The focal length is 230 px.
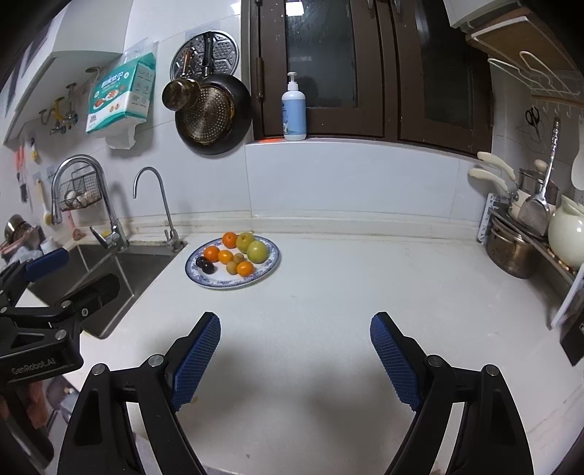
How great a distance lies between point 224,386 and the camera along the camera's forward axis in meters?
0.236

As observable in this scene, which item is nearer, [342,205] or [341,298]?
[341,298]

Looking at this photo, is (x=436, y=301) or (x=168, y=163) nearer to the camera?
(x=436, y=301)

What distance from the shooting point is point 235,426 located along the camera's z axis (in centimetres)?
18.9

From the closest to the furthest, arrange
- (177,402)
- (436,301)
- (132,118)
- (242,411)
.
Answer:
(177,402), (242,411), (436,301), (132,118)

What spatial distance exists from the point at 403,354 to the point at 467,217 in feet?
2.168

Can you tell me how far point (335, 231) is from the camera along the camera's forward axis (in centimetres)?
58.9

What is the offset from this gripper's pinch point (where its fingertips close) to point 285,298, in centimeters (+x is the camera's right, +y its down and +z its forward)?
(-1.8, 4.7, 25.7)

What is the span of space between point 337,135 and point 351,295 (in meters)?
0.411

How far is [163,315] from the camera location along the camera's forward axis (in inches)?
13.50

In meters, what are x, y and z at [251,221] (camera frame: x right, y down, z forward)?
(-0.120, -0.078, 0.608)

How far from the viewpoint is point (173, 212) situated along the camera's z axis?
0.635 metres

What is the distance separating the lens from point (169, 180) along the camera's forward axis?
1.901ft

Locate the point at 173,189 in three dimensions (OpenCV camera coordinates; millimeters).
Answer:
(-369, -184, 594)

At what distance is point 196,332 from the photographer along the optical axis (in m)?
0.091

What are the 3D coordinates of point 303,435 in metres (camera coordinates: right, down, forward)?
(0.009, 0.199, 0.182)

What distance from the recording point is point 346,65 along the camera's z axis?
435 millimetres

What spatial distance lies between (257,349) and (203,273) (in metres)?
0.227

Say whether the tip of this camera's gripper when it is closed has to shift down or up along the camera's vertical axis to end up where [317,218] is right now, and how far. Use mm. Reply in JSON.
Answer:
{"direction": "up", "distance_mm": 120}

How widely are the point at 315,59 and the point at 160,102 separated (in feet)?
1.455

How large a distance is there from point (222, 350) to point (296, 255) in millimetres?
279

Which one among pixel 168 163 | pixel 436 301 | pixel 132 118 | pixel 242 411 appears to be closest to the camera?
pixel 242 411

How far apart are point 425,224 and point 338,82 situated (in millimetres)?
451

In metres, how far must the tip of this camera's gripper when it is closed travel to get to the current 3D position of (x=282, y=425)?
0.170

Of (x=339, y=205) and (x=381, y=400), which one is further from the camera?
(x=339, y=205)

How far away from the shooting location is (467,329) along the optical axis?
28.0 centimetres

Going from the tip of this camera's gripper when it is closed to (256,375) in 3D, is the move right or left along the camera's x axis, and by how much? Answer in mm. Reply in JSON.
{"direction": "left", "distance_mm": 50}
